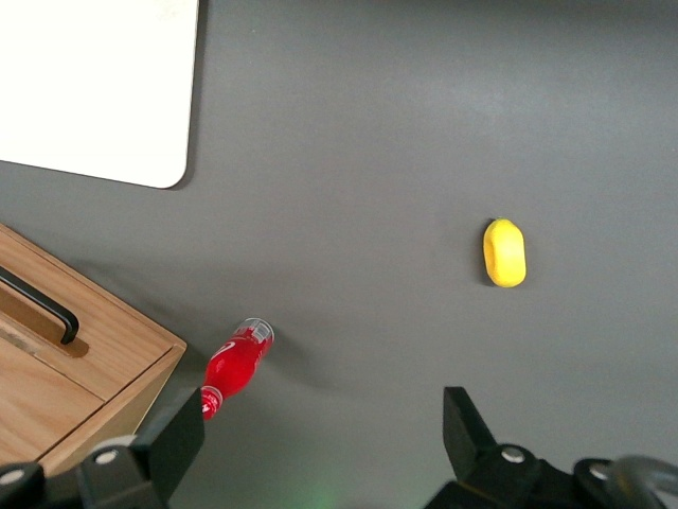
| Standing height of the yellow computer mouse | 5 cm |
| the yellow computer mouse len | 8 cm |
